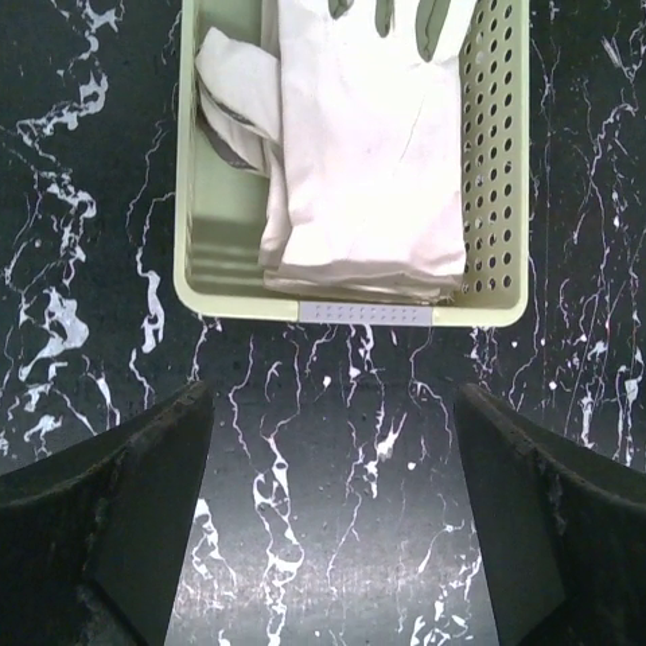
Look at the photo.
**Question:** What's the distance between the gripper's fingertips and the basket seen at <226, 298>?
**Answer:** 14.0 cm

